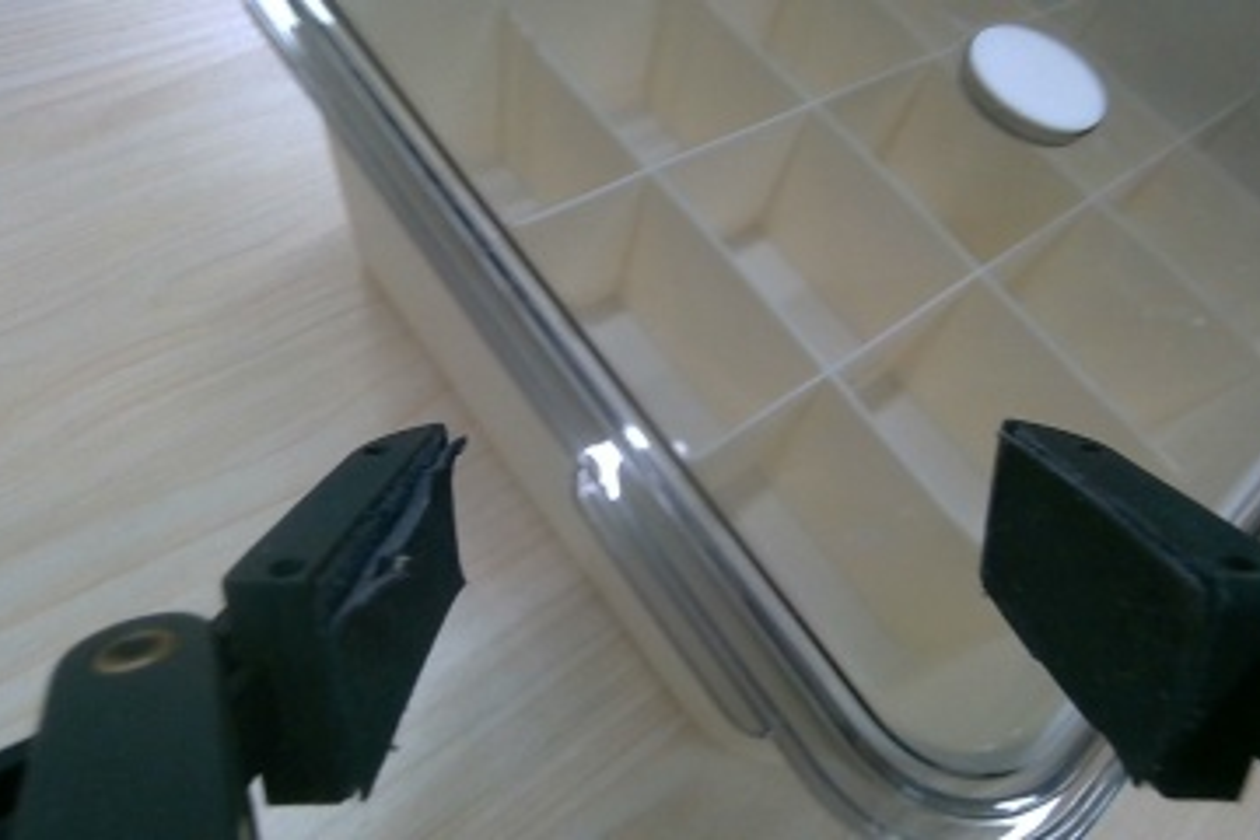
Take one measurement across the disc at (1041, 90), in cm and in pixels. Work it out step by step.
Physical size ≈ 3.5 cm
Edges: (969, 47), (1098, 124)
Apparent size = √((1098 - 969)² + (124 - 47)²) = 150 px
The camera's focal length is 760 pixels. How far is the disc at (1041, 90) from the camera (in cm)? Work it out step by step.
Depth = focal length · physical size / apparent size = 760 · 3.5 / 150 = 17.7 cm
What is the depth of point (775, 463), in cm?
18.9
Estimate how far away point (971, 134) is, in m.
0.23
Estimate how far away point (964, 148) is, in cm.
23.4
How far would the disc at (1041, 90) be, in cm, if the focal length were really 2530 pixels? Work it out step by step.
Depth = focal length · physical size / apparent size = 2530 · 3.5 / 150 = 59.0 cm
